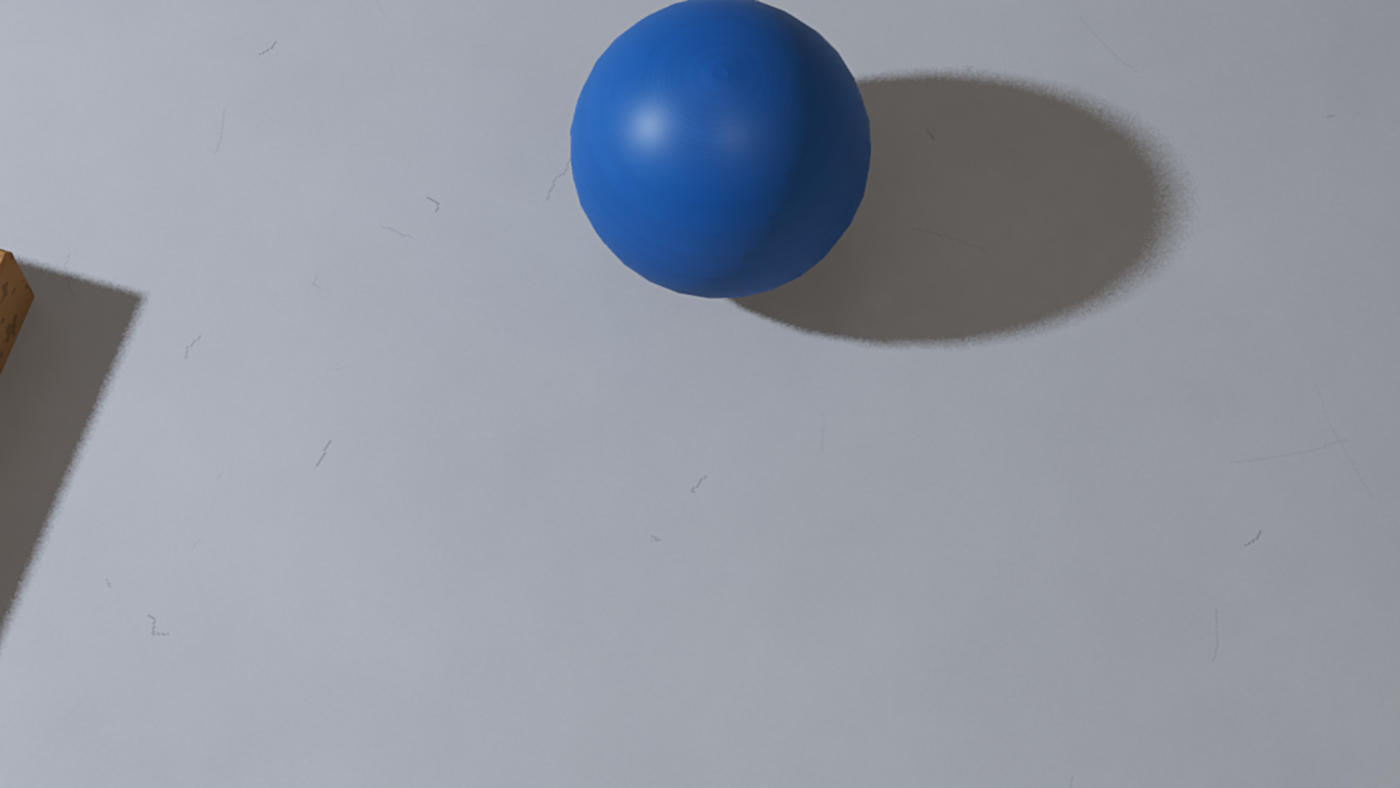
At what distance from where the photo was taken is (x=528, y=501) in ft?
1.79

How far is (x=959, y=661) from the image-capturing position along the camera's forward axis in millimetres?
534

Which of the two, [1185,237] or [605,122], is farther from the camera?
[1185,237]

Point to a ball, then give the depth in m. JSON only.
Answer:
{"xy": [720, 147], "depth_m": 0.516}

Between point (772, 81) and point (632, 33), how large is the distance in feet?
0.10

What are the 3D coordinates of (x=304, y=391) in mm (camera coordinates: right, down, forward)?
(-76, 0, 556)

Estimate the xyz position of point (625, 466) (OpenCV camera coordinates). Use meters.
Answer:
(-0.014, 0.014, 0.549)

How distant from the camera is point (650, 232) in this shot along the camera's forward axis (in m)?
0.53

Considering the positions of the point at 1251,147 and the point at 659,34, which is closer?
the point at 659,34

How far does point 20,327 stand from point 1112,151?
0.714 feet

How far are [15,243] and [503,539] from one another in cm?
11.6

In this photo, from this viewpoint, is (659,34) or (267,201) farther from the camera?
(267,201)

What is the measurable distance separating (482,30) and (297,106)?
0.133 feet

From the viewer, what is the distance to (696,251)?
525 mm

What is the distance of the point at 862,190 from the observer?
21.22 inches

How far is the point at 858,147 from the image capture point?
53.2cm

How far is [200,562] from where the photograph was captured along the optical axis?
543 millimetres

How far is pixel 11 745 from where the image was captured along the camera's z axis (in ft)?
1.74
